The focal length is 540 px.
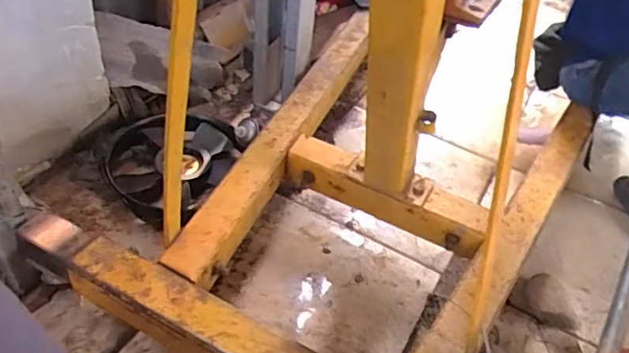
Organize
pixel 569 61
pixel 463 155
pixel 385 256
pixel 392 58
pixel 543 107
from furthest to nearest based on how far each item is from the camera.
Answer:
1. pixel 543 107
2. pixel 463 155
3. pixel 569 61
4. pixel 385 256
5. pixel 392 58

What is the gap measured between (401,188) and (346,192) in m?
0.118

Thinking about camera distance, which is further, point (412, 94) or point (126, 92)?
point (126, 92)

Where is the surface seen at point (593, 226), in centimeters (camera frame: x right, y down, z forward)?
(61.9, 11.1, 118.4)

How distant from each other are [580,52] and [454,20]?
0.573 metres

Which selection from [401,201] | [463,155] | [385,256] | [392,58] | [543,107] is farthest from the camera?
[543,107]

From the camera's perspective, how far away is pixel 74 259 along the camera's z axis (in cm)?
76.8

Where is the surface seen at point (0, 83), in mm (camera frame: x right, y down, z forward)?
(-514, -152, 888)

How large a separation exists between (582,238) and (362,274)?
1.675 feet

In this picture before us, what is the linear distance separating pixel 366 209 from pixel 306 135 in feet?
0.620

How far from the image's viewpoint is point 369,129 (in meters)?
0.836

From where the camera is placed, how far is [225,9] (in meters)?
1.402

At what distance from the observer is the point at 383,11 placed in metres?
0.623

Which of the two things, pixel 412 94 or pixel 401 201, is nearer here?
pixel 412 94

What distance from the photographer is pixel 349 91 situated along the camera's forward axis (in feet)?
4.630

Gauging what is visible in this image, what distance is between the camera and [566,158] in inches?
41.49

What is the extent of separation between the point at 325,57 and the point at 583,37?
548mm

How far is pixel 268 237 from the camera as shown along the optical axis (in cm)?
104.8

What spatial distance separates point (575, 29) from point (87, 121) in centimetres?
102.7

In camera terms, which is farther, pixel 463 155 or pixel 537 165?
pixel 463 155

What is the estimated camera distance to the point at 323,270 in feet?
3.319

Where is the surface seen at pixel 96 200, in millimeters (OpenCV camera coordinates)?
(-417, 46, 1031)

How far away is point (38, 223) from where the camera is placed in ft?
2.642
